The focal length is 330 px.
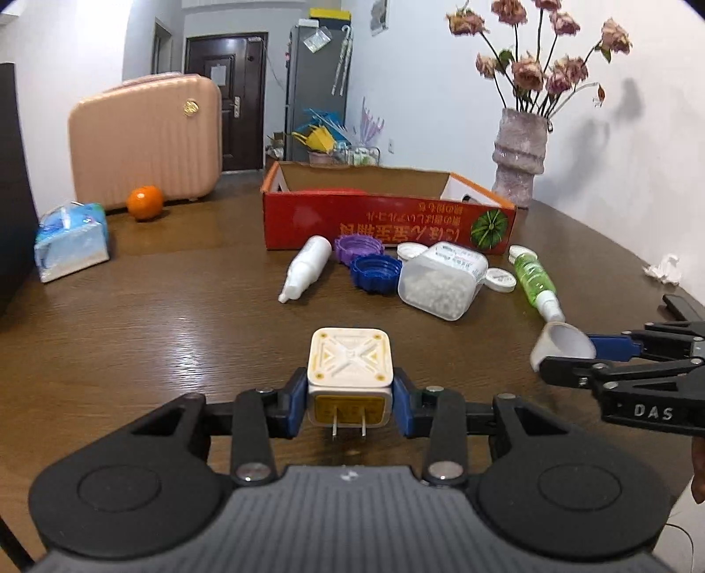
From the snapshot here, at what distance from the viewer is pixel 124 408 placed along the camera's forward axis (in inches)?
6.46

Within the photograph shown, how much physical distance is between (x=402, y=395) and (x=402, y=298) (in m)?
0.178

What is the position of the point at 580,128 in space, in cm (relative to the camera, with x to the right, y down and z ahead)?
(61.2, -44.4, 63.6)

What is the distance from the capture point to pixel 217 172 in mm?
532

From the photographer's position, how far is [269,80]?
3.751 meters

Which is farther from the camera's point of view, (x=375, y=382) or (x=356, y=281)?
(x=356, y=281)

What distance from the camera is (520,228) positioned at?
548 millimetres

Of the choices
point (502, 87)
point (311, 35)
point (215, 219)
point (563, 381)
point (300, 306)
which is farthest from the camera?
point (311, 35)

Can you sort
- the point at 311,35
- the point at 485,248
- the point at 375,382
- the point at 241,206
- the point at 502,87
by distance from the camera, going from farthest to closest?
the point at 311,35 > the point at 502,87 > the point at 241,206 > the point at 485,248 > the point at 375,382

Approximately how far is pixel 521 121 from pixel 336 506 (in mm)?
794

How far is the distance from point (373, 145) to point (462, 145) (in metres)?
1.065

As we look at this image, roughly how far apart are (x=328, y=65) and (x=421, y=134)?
1.662 metres

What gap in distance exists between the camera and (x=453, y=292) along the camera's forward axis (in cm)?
26.3

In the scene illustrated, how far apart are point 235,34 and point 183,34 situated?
0.736 m

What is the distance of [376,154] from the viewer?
2.034 meters

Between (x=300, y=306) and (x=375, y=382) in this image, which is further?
(x=300, y=306)

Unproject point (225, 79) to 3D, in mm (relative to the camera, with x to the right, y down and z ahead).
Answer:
(-1720, -2945, 3561)

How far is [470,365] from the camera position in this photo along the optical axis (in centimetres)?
23.0

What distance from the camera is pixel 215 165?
0.525 m

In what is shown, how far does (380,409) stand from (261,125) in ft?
15.765

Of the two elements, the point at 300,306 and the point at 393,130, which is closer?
the point at 300,306

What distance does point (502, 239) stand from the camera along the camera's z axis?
40.6 cm

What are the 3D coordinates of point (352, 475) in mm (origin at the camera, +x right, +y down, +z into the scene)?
(0, 36, 59)
